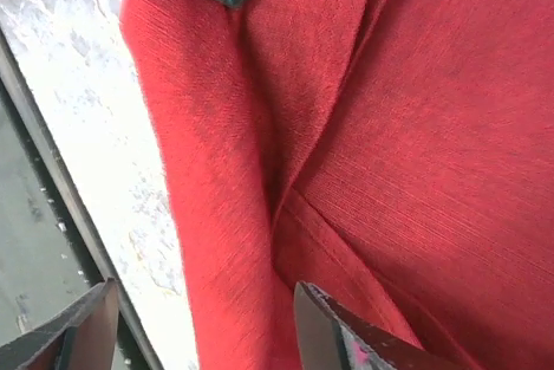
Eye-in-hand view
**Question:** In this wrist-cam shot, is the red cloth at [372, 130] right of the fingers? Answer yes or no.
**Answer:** yes

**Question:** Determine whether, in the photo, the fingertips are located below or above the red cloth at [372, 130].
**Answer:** Below.

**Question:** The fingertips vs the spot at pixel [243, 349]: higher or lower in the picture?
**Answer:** Higher.

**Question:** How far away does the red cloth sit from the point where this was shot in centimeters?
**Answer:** Roughly 18.6 centimeters.

